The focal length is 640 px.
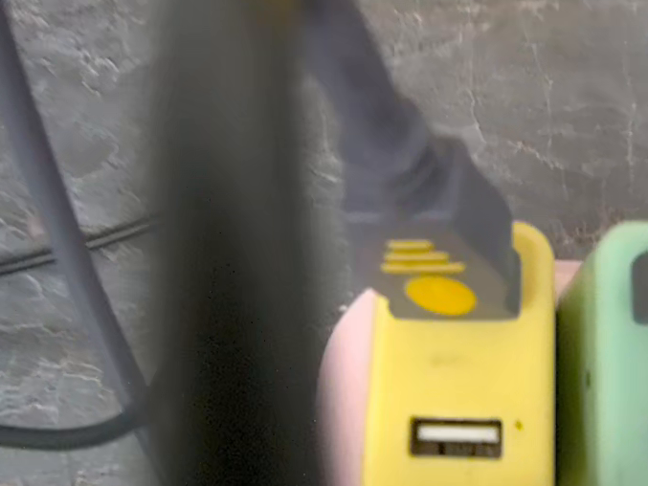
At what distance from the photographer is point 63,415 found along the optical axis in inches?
7.17

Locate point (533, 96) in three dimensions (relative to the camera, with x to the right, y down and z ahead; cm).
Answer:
(5.8, -3.8, 17.2)

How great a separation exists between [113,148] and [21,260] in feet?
0.122

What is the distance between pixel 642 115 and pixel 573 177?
2.5 cm

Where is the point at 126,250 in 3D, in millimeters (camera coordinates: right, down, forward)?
(-50, 2, 192)

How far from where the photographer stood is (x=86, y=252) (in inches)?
7.46

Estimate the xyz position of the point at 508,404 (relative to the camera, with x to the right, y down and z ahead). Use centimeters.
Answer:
(2.3, 1.9, 7.8)

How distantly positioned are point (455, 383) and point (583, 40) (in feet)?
0.421

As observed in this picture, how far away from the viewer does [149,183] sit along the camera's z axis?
7.48 inches

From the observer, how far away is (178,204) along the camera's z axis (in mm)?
195

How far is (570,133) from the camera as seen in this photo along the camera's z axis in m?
0.165

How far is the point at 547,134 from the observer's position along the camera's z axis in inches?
6.58

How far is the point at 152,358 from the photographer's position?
0.585 feet

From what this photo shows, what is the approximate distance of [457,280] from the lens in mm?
73

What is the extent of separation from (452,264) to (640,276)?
0.086ft

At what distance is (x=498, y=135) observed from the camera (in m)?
0.171

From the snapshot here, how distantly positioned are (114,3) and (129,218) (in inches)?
2.65

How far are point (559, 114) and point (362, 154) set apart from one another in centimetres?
12.4
